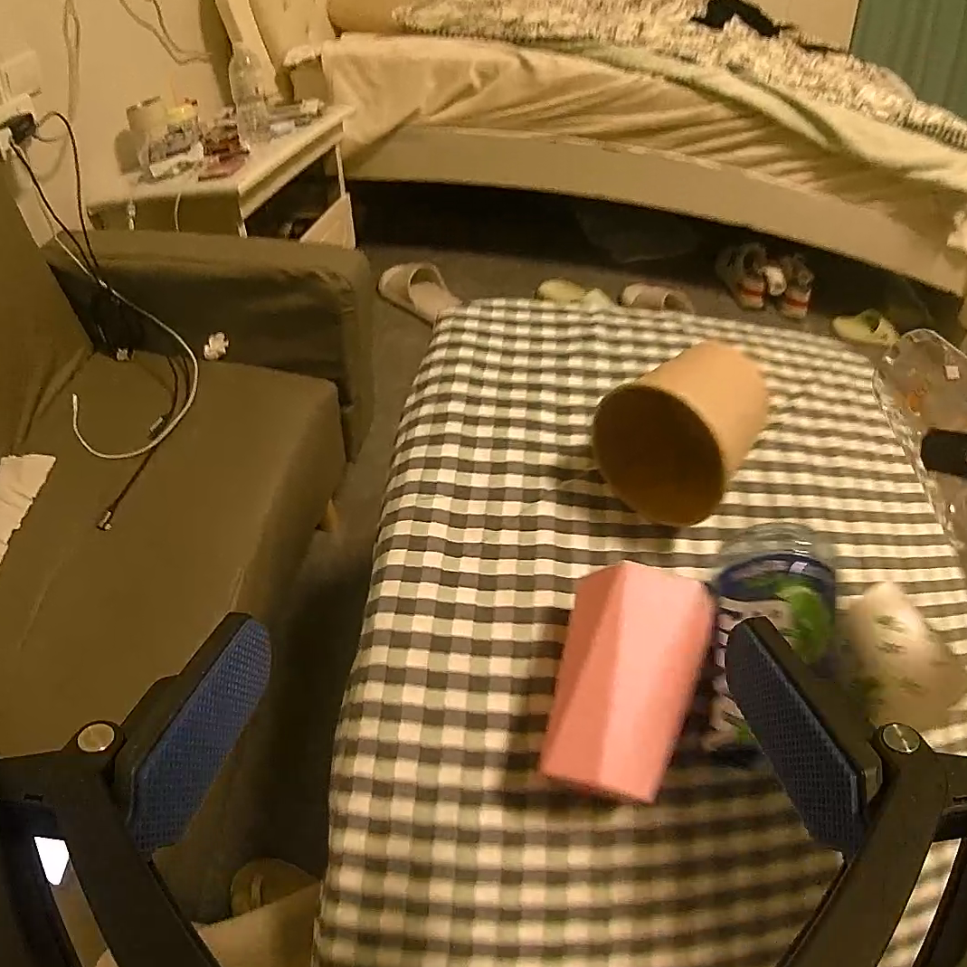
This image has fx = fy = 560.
- Tell me if the brown paper cup seen at <675, 432> would slide into a 5.2 cm opening without touching the sides. True or false?
- false
- How far from the camera would you say the pink cup seen at <639, 628> is? (in cm) Reply in plain English.
- Measured from the camera, the pink cup seen at <639, 628> is 21.7 cm away.
- Which sits in front relative to the camera, the nightstand or the brown paper cup seen at <675, 432>? Reply in plain English.
- Looking at the nightstand and the brown paper cup seen at <675, 432>, the camera sits closer to the brown paper cup.
